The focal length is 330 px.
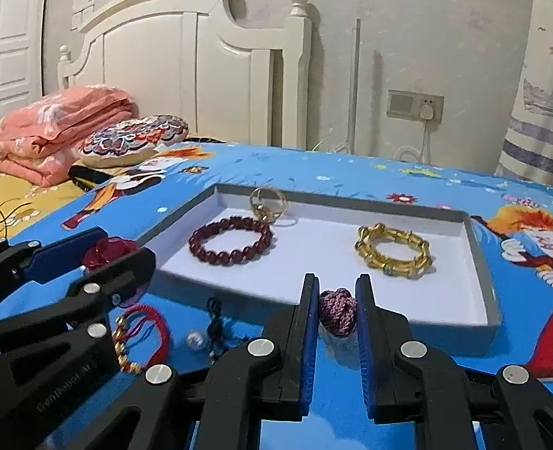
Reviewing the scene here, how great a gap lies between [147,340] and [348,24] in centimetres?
101.2

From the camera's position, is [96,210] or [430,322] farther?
[96,210]

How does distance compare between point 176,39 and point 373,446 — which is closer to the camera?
point 373,446

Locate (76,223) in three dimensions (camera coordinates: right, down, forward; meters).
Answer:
(-0.268, 0.003, 0.380)

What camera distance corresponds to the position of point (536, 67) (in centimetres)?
50.2

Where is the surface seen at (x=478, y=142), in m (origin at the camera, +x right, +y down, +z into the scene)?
(0.616, -0.253, 0.856)

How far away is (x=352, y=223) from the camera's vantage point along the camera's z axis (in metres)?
0.34

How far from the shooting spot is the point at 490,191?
16.82 inches

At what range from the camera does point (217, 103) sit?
3.768 ft

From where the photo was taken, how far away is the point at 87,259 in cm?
16.7

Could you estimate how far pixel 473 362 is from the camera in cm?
17.7

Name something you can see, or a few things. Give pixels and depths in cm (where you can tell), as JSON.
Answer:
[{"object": "patterned round cushion", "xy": [133, 135], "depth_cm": 87.1}, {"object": "folded pink blanket", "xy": [61, 135], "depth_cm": 99.7}, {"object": "small purple knotted cord ball", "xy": [336, 310]}, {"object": "white headboard", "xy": [184, 65], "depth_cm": 114.2}]

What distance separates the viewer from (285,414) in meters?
0.07

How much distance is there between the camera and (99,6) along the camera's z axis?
1.27m

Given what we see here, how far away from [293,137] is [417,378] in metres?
1.04

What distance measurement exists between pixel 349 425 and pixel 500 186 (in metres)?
0.47

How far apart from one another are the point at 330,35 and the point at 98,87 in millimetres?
950

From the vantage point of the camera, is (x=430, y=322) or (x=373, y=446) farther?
(x=430, y=322)
